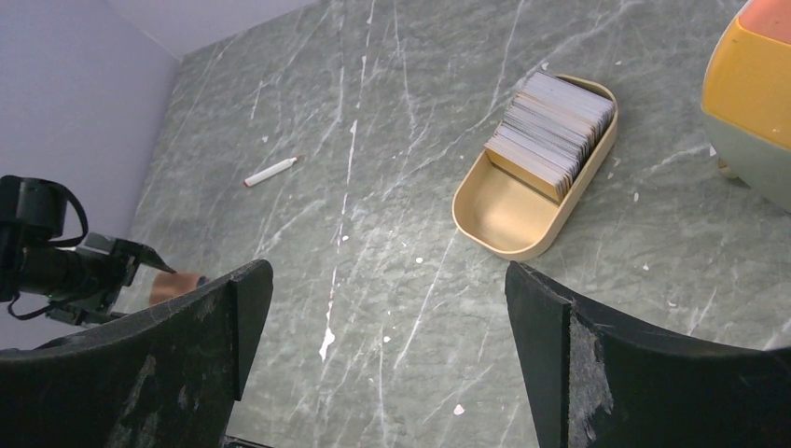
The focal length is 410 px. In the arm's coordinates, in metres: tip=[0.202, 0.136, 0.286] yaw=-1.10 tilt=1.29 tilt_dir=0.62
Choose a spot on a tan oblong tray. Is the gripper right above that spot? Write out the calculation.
Tan oblong tray: pixel (506, 217)
Going straight down, the gripper lands at: (533, 341)
Error right in the picture ≈ -0.013 m
Error up in the picture ≈ 0.128 m
Picture right, in the arm's axes = (cos(yaw), sin(yaw)) = (cos(-1.10), sin(-1.10)) = (0.454, -0.891)
Picture up, in the arm's axes = (-sin(yaw), cos(yaw)) = (0.891, 0.454)
Move = error right * picture right + error up * picture up = -0.013 * (0.454, -0.891) + 0.128 * (0.891, 0.454) = (0.108, 0.070) m
New position = tip + move = (0.202, 0.136) + (0.108, 0.070) = (0.310, 0.206) m
Length of the move = sqrt(0.108^2 + 0.070^2) = 0.129 m
Lined up (within 0.02 m)? 0.129 >= 0.02, so no
